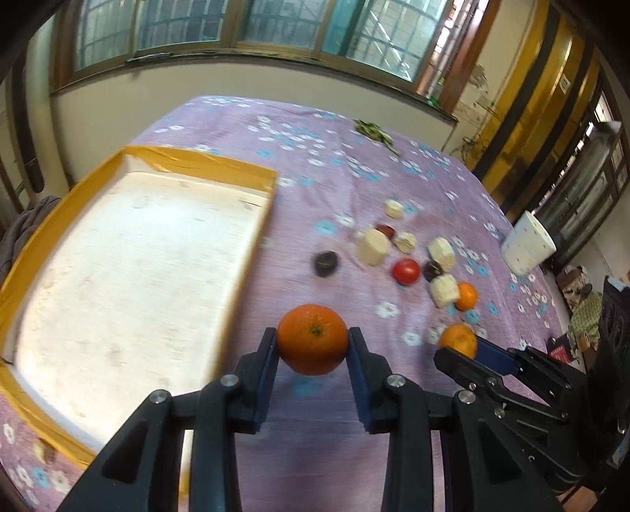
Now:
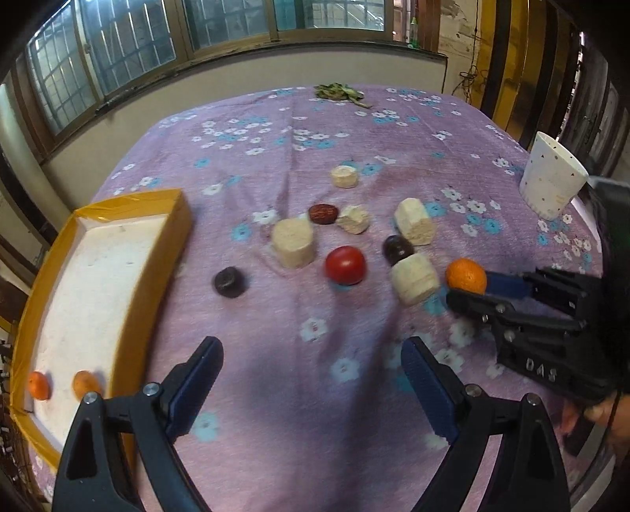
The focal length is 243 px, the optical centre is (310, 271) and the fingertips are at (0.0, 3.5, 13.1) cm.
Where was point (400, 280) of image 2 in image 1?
[438, 289]
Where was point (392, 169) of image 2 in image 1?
[423, 213]
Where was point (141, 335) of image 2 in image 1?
[242, 291]
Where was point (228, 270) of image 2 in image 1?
[331, 254]
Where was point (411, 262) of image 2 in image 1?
[446, 279]
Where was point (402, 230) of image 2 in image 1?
[434, 258]
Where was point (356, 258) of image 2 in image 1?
[416, 269]
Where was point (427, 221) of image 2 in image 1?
[452, 257]
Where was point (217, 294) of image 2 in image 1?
[311, 271]
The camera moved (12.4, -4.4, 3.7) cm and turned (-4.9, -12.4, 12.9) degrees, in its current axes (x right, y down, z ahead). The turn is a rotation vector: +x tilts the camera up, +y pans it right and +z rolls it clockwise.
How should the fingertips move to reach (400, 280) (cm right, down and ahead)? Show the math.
In image 1: (438, 289)
Lens distortion: too large to triangulate
Depth ≈ 16.4 cm
Right of the camera ≈ 6.4 cm
Down from the camera ≈ 0.6 cm
From the fingertips = (right, down, depth) − fingertips = (6.4, 0.6, 16.4) − (0.0, 3.5, 13.1) = (6.4, -2.9, 3.3) cm
Between the fingers? no
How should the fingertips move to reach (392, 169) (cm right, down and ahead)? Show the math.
In image 1: (423, 213)
Lens distortion: too large to triangulate
Depth ≈ 25.6 cm
Right of the camera ≈ 9.6 cm
Down from the camera ≈ -12.0 cm
From the fingertips = (right, down, depth) − fingertips = (9.6, -12.0, 25.6) − (0.0, 3.5, 13.1) = (9.6, -15.5, 12.5) cm
Between the fingers? no
